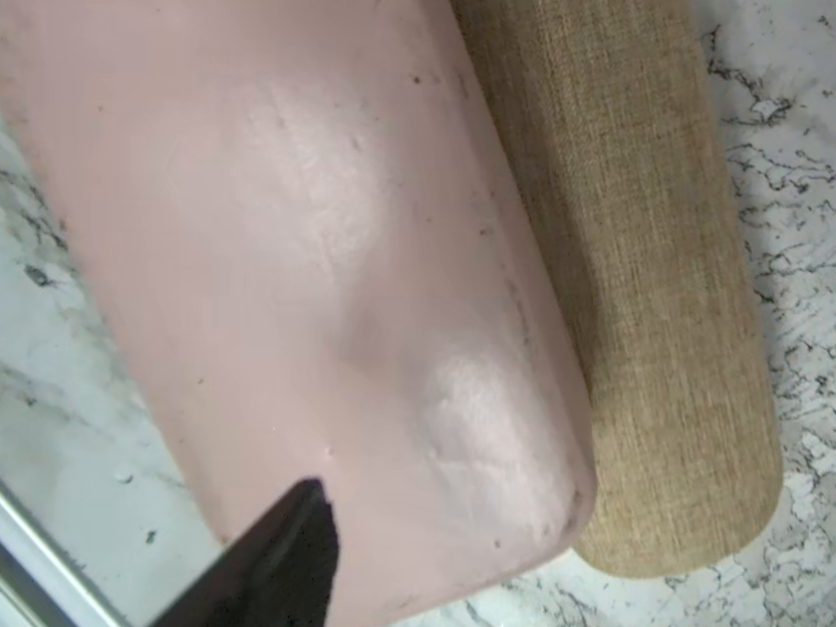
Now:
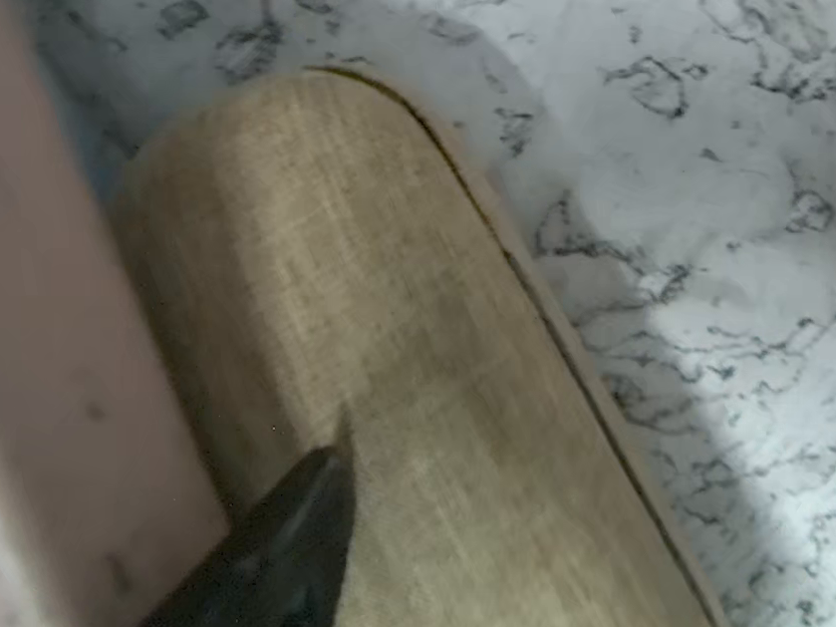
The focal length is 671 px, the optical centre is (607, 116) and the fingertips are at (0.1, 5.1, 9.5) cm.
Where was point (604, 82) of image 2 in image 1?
out of view
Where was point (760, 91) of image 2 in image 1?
out of view
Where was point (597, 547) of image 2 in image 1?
[732, 256]
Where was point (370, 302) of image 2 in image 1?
[640, 49]
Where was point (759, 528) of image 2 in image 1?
[801, 313]
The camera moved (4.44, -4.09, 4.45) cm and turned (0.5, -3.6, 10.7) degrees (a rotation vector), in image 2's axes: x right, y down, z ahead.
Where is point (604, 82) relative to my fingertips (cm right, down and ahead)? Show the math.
Match in image 1: out of view, so can't triangulate
Depth by eye ≈ 13.0 cm
Right of the camera = (x - centre x) × depth / focal length = (604 - 607) × 13.0 / 671 = -0.1 cm
Down from the camera = (y - centre y) × depth / focal length = (82 - 116) × 13.0 / 671 = -0.7 cm
Offset = (right, down, depth) - fingertips = (-0.1, -0.7, 13.0) - (0.1, 5.1, 9.5) = (-0.2, -5.8, 3.5) cm
Between the fingers? no
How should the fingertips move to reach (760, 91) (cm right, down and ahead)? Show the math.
Match in image 1: out of view, so can't triangulate
Depth by eye ≈ 13.2 cm
Right of the camera = (x - centre x) × depth / focal length = (760 - 607) × 13.2 / 671 = 3.0 cm
Down from the camera = (y - centre y) × depth / focal length = (91 - 116) × 13.2 / 671 = -0.5 cm
Offset = (right, down, depth) - fingertips = (3.0, -0.5, 13.2) - (0.1, 5.1, 9.5) = (2.9, -5.6, 3.7) cm
Between the fingers? no
